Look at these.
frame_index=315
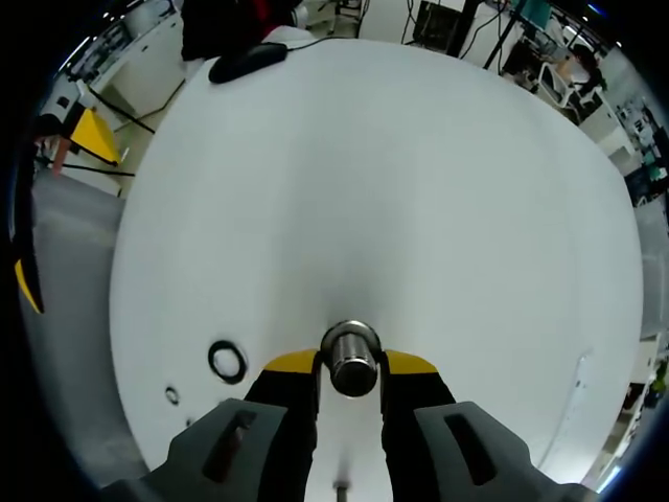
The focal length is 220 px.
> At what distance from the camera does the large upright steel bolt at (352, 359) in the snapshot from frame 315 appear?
Roughly 0.076 m.
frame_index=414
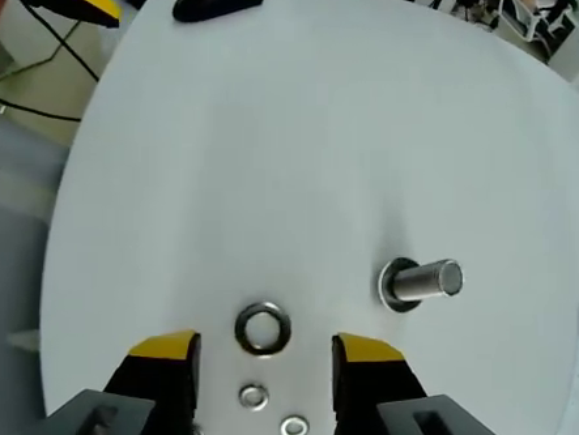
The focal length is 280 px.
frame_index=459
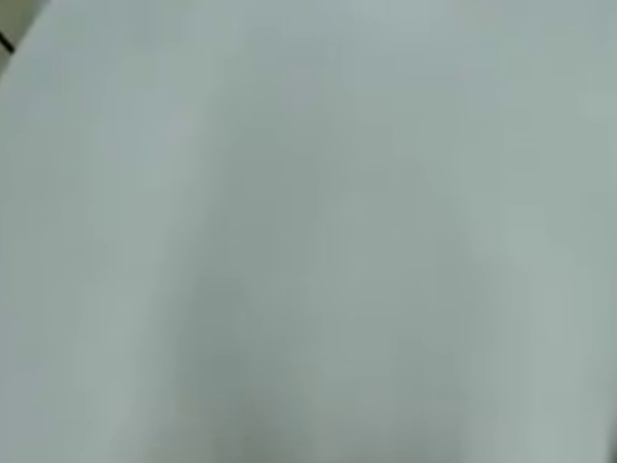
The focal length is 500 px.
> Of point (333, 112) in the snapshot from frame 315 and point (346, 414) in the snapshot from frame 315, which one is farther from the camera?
Point (333, 112) in the snapshot from frame 315.
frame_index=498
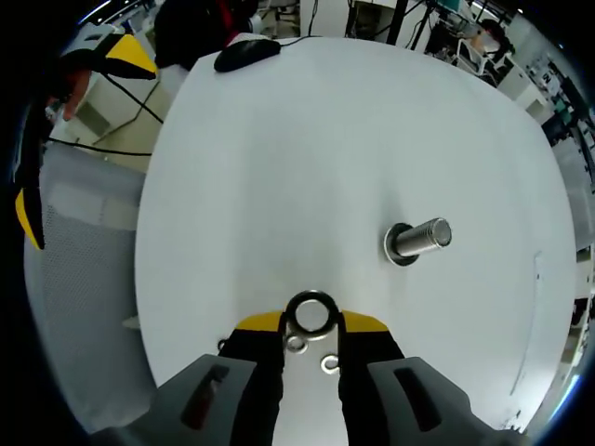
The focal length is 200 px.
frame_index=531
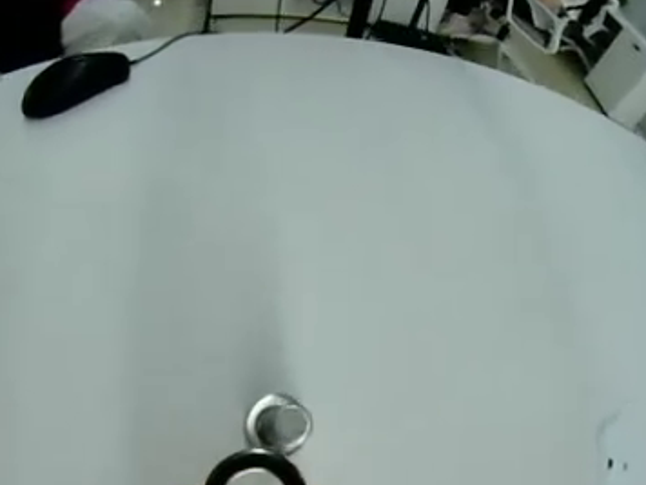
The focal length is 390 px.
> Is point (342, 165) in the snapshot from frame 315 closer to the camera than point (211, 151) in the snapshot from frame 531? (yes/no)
Yes.
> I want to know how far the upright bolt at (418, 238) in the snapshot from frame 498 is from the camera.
Roughly 0.110 m.
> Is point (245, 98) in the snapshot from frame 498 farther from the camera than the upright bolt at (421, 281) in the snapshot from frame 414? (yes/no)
Yes.
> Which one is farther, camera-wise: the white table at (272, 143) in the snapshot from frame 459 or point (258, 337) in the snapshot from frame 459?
The white table at (272, 143) in the snapshot from frame 459.
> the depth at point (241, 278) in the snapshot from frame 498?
Roughly 0.156 m.
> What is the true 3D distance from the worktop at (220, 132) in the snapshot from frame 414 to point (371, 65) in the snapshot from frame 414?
Roughly 0.163 m.
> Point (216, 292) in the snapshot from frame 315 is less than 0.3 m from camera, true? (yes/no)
Yes.
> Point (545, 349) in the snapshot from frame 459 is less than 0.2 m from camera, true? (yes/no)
Yes.
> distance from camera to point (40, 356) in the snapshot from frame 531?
Roughly 0.187 m.
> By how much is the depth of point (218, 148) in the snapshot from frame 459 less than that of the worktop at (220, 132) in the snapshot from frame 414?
0.031 m.
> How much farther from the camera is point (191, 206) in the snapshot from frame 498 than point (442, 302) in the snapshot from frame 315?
0.029 m.
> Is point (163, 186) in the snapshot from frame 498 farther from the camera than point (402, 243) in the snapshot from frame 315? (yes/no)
Yes.
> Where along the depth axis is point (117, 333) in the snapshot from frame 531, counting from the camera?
Roughly 0.207 m.
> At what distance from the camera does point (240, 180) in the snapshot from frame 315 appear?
Roughly 0.160 m.
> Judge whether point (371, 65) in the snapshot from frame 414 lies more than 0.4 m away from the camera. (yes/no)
No.
